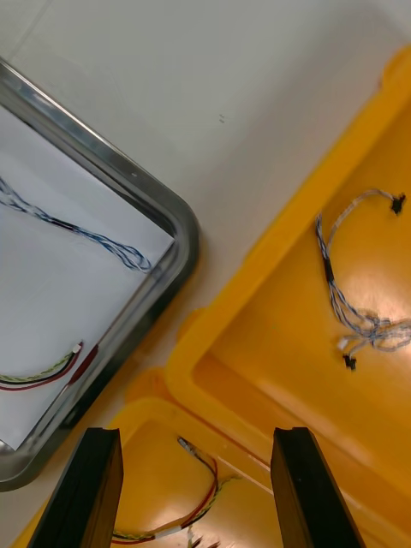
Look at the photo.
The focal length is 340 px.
estimated depth of the point at column 331, row 142: 253 mm
the point at column 74, row 97 depth value: 238 mm
depth at the point at column 38, row 397: 266 mm
depth at the point at column 104, row 274: 255 mm
shallower of the point at column 35, row 36 and the point at column 359, row 330: the point at column 35, row 36
depth reading for the point at column 80, row 228: 249 mm
